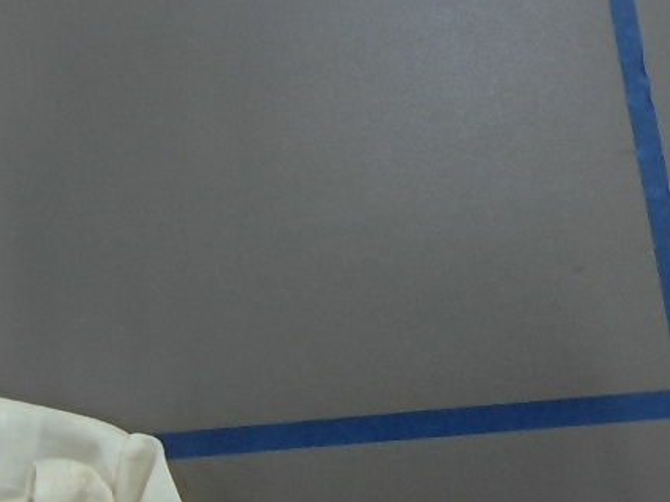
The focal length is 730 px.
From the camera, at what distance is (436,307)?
28.0cm

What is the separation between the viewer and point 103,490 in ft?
0.890

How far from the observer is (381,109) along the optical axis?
0.299m

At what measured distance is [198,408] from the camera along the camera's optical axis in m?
0.278

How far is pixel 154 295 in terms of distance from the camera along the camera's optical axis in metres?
0.288

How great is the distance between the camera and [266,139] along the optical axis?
299 mm

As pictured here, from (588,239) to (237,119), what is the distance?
147 millimetres

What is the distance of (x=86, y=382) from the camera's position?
0.926 ft

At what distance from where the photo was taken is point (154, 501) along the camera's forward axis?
0.879ft

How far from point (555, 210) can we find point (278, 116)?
117mm

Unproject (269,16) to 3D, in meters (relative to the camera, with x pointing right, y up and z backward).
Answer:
(-0.028, 0.100, -0.311)

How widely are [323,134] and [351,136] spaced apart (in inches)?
0.46

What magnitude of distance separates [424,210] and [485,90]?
56mm

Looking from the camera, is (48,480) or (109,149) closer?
(48,480)

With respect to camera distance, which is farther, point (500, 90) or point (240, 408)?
point (500, 90)

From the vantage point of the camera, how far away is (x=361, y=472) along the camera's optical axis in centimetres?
26.9

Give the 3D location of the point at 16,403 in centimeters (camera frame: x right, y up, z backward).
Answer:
(-12.3, -5.9, -28.0)

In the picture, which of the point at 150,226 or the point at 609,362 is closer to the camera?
the point at 609,362

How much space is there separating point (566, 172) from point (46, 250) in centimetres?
21.0

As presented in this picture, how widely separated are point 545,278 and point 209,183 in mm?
137

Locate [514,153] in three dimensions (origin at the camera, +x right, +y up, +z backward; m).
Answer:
(0.071, 0.038, -0.291)
